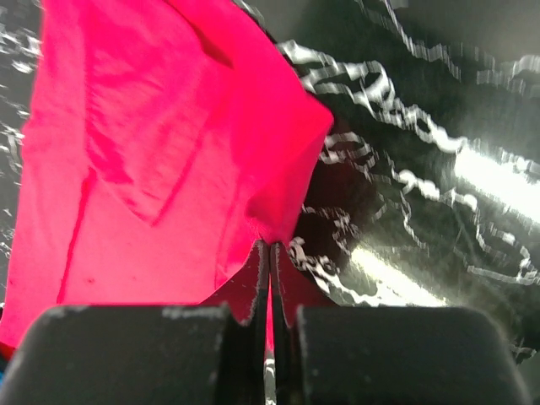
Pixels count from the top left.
Input: How far away from the viewer does the surface at (173, 371) sit? Reply in plain English.
Output: Somewhere near 3.0 cm.
Input: Does the surface at (117, 159) lie beyond 60 cm of the camera?
Output: No.
Input: Tell me if the surface at (341, 204) is farther away than the surface at (453, 34).
Output: Yes.
Input: Depth check: which is nearer the camera, the surface at (70, 182) or the surface at (373, 95)? Reply in plain English.
Output: The surface at (373, 95), by the look of it.
Input: how far away is the surface at (454, 17) from the camera in this shot
Reply in plain English.
Output: Estimated at 19.5 cm.
Input: Let me check the distance from the surface at (70, 182) to the surface at (453, 34). Reply in plain English.
Output: Roughly 40.3 cm.
